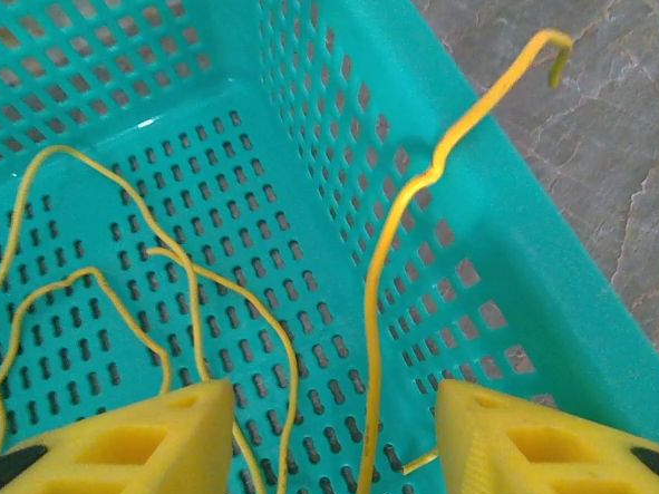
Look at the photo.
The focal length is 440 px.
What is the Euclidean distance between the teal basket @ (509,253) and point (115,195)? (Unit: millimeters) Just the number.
186
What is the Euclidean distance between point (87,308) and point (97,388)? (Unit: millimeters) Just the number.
34
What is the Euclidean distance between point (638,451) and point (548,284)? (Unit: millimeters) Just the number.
28
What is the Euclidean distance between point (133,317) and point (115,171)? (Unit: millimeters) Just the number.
74
